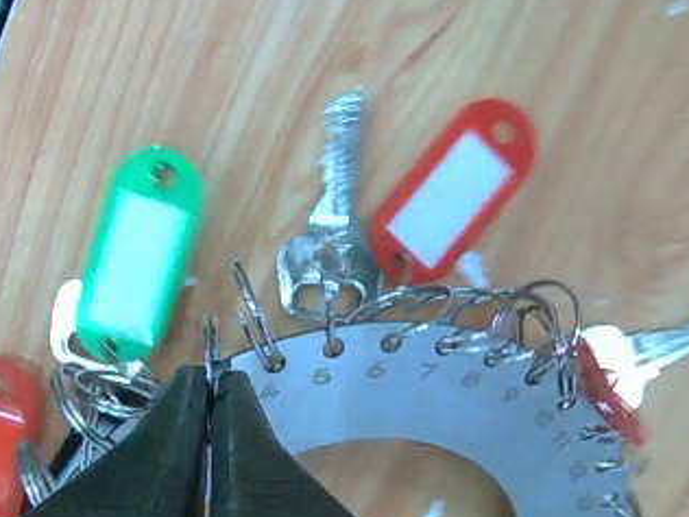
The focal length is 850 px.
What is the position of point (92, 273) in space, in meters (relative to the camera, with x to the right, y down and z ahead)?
(-0.055, 0.003, 0.182)

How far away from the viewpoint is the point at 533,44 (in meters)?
0.20

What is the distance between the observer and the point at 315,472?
20.9cm

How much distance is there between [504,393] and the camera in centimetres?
19.2

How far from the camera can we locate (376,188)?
0.20 metres

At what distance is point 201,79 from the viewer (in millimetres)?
188

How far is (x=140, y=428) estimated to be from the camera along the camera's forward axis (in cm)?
11.0

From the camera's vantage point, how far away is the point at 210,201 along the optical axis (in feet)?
0.63

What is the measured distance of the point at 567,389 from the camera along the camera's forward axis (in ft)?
0.64

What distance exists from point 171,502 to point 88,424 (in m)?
0.12

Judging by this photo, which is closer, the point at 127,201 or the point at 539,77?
the point at 127,201

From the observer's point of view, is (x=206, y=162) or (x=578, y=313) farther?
(x=578, y=313)

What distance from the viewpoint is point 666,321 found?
22.0 centimetres

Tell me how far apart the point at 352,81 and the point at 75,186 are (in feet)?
0.22

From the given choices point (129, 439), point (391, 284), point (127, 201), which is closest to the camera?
point (129, 439)

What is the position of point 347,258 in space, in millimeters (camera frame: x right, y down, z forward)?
(0, 0, 199)

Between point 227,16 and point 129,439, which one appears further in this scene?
point 227,16

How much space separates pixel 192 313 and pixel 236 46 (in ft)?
0.20

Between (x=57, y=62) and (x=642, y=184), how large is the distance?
13.9 cm

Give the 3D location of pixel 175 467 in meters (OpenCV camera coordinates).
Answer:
(-0.020, 0.024, 0.096)

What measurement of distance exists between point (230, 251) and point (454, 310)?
56 millimetres

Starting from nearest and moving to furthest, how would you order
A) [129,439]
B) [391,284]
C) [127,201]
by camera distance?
[129,439], [127,201], [391,284]

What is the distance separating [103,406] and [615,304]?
12.7cm
